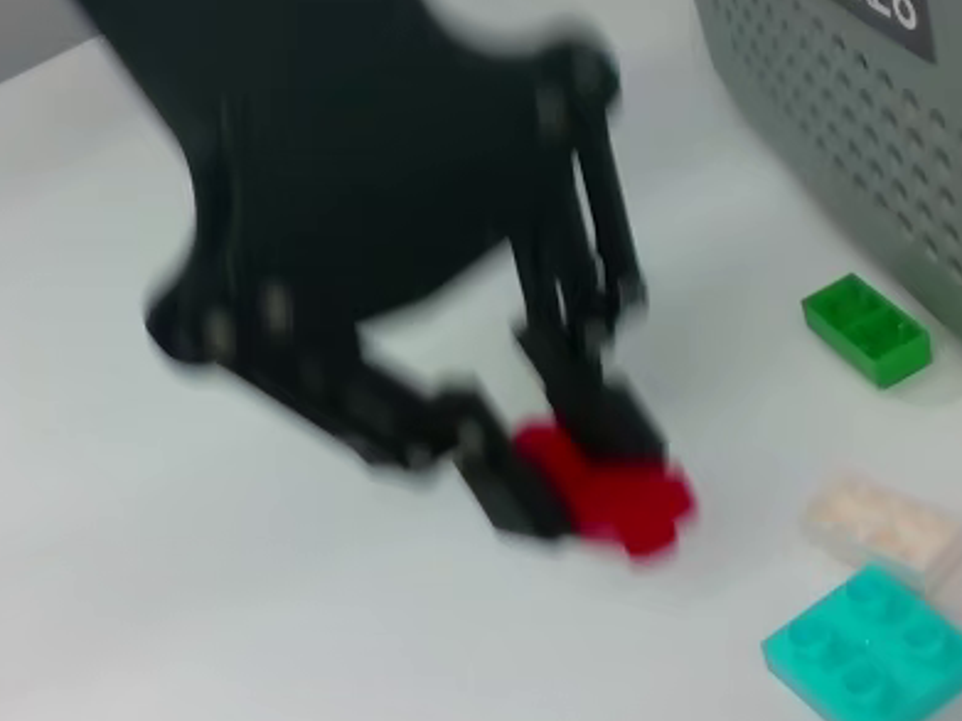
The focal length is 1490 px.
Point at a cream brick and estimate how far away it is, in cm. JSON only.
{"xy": [884, 530], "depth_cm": 33.0}
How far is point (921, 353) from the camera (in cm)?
36.4
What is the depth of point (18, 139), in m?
0.644
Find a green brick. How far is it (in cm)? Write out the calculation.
Pixel: (864, 330)
Edges: (821, 288), (919, 374)
Size in the image = sqrt((919 - 821)^2 + (374 - 288)^2) = 130 px
True size: about 3.3 cm
Depth = focal length * true size / size in the image = 1490 * 3.3 / 130 = 37.8 cm
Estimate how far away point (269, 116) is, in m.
0.244
